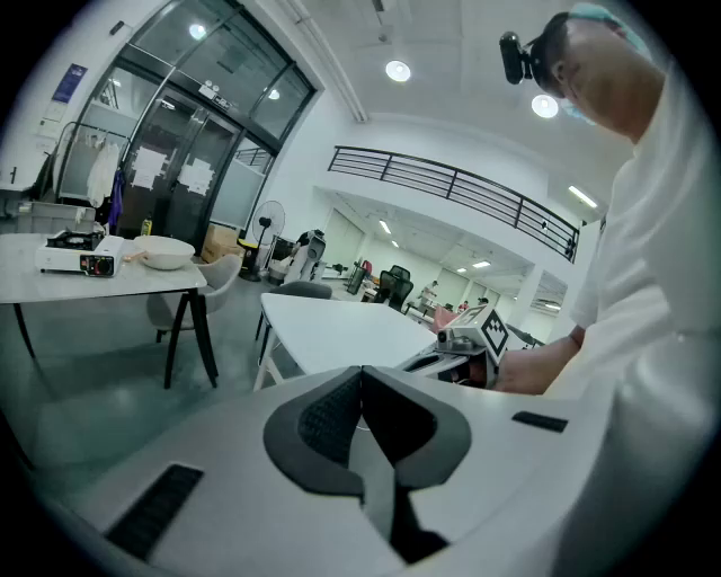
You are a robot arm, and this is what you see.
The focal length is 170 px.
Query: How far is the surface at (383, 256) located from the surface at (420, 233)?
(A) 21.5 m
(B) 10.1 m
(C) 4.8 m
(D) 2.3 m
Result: D
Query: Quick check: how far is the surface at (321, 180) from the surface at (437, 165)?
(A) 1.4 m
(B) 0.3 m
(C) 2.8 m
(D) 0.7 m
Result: C
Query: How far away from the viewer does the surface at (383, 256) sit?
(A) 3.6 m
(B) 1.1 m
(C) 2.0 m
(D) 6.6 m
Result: D
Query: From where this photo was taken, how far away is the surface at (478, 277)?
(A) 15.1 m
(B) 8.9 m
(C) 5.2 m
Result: C
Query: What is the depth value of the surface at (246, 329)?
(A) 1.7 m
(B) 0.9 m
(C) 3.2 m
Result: A
